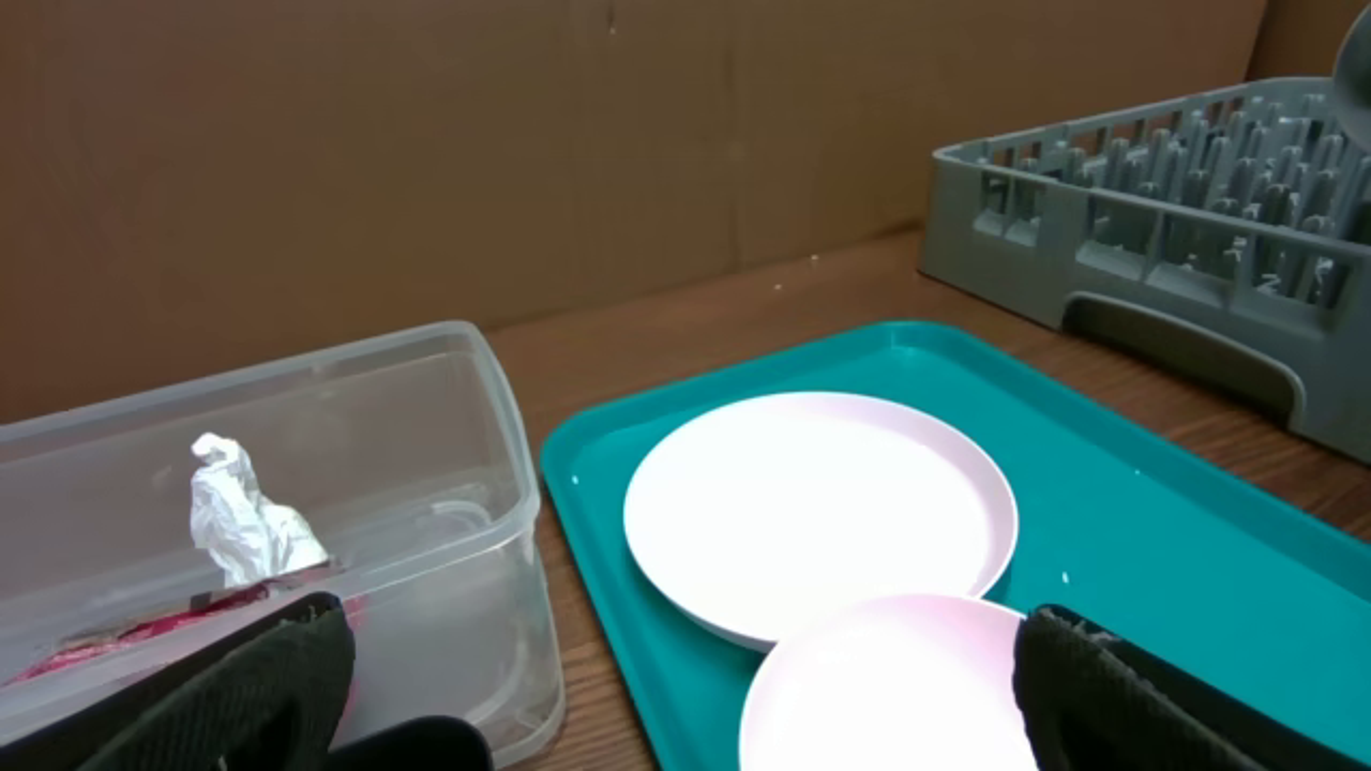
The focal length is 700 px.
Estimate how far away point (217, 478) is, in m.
0.276
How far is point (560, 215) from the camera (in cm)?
58.5
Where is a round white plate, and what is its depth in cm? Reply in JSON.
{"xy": [817, 502], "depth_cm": 36.0}
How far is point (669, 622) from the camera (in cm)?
30.8
